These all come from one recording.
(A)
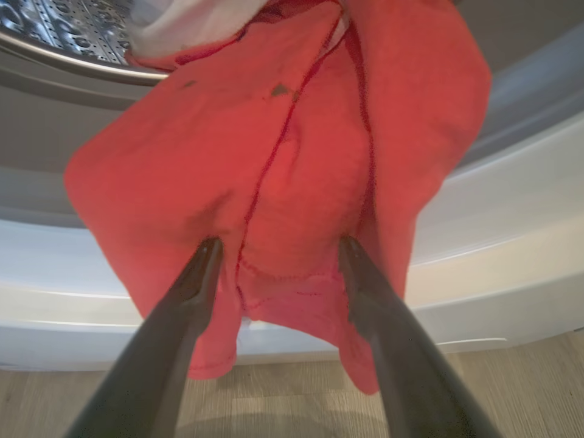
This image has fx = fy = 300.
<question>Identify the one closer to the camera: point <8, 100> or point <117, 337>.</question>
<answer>point <8, 100></answer>
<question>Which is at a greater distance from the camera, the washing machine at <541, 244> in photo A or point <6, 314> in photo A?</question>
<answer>point <6, 314> in photo A</answer>
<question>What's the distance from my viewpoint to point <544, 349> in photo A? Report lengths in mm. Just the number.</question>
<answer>398</answer>
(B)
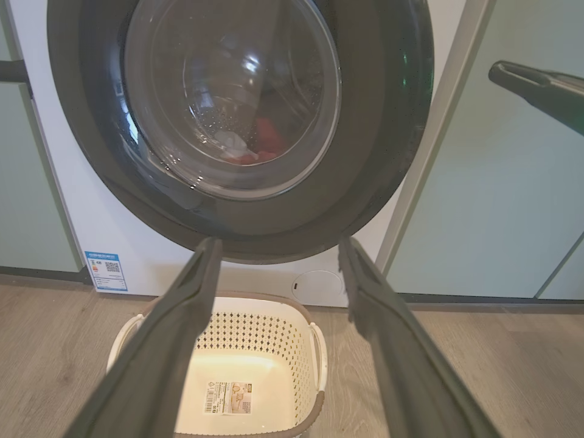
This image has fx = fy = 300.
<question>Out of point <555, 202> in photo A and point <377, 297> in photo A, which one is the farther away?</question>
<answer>point <555, 202> in photo A</answer>
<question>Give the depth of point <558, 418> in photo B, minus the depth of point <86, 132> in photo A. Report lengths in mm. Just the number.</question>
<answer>442</answer>
